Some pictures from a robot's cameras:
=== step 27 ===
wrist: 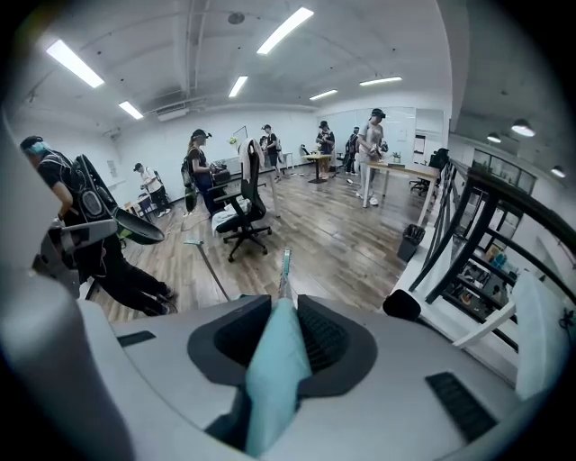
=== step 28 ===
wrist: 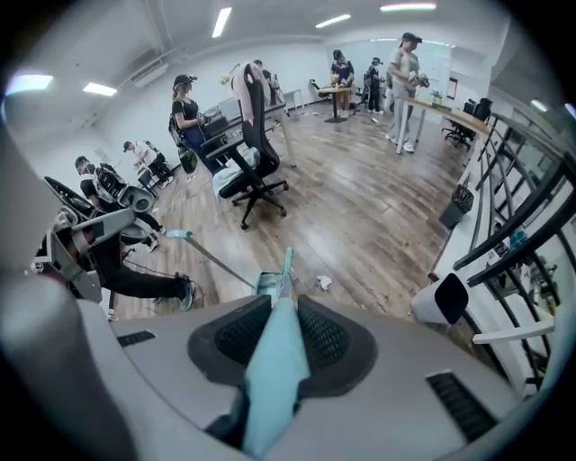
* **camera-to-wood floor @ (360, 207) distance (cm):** 110
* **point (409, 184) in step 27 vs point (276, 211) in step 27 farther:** point (409, 184) in step 27
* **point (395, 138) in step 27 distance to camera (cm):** 322
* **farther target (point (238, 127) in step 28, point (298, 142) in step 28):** point (298, 142) in step 28
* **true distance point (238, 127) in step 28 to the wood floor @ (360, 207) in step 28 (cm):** 135
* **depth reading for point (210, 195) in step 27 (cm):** 184
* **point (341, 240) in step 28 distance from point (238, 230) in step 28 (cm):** 94
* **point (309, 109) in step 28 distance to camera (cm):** 378
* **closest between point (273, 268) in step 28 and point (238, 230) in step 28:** point (273, 268) in step 28
